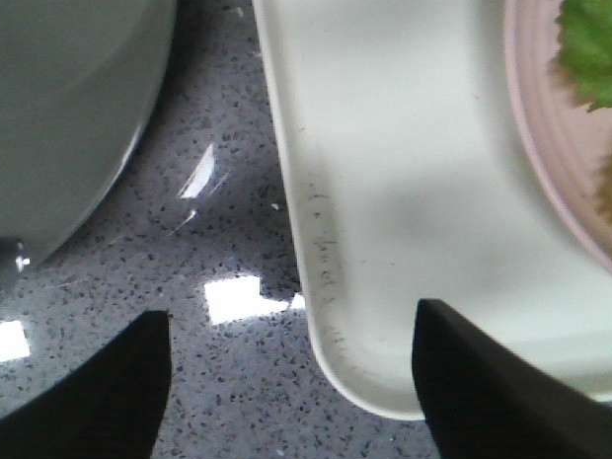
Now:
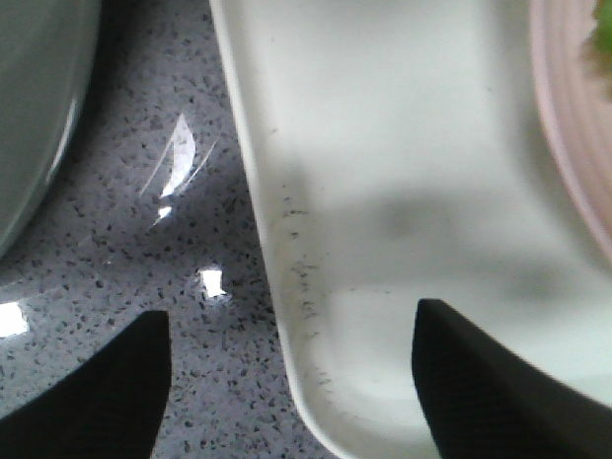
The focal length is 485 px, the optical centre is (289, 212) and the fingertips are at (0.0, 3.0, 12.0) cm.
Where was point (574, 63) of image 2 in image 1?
[543, 76]
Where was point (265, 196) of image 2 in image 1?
[294, 183]
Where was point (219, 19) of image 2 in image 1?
[264, 41]
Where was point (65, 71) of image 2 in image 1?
[142, 82]
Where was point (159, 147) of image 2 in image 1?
[207, 143]
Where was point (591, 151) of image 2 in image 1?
[559, 150]
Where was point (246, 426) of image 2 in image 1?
[270, 381]
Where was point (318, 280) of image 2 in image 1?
[335, 253]
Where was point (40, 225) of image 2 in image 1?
[105, 206]
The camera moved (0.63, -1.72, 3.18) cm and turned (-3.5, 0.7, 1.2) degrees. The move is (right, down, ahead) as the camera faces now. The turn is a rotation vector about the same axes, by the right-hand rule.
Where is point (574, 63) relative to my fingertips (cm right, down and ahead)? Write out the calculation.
Match in image 1: (543, 76)
Lens distortion: small
Corrected for the turn = (543, 76) rotated by (3.5, -0.7, -1.2) degrees = (537, 39)
Shift in x = 537 − 574 = -37 px
Pixels from centre = 537 − 289 = 248 px
Depth = (focal length × move right − pixels from centre × move ahead) / shift = (485 × 0.63 − 248 × 3.18) / (-37) = (305.55 − 788.64) / (-37) = -483.09 / (-37) = 13.1 cm
Right of the camera = (x − centre x) × depth / focal length = (574 − 289) × 13.1 / 485 = 7.7 cm
Down from the camera = (y − centre y) × depth / focal length = (63 − 212) × 13.1 / 485 = -4.0 cm
Offset = (right, down, depth) − fingertips = (7.7, -4.0, 13.1) − (0.0, 3.0, 12.0) = (7.7, -7.0, 1.1) cm
Would the fingertips close on that exact spot? no
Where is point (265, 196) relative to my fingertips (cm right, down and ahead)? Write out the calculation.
Match in image 1: (294, 183)
Lens distortion: small
Corrected for the turn = (294, 183) rotated by (3.5, -0.7, -1.2) degrees = (287, 153)
Shift in y = 153 − 196 = -43 px
Pixels from centre = 153 − 212 = -59 px
Depth = (focal length × move down − pixels from centre × move ahead) / shift = (485 × (-1.72) − (-59) × 3.18) / (-43) = (-834.2 − (-187.62)) / (-43) = -646.58 / (-43) = 15.0 cm
Right of the camera = (x − centre x) × depth / focal length = (265 − 289) × 15.0 / 485 = -0.7 cm
Down from the camera = (y − centre y) × depth / focal length = (196 − 212) × 15.0 / 485 = -0.5 cm
Offset = (right, down, depth) − fingertips = (-0.7, -0.5, 15.0) − (0.0, 3.0, 12.0) = (-0.7, -3.5, 3.0) cm
Would the fingertips close on that exact spot? no
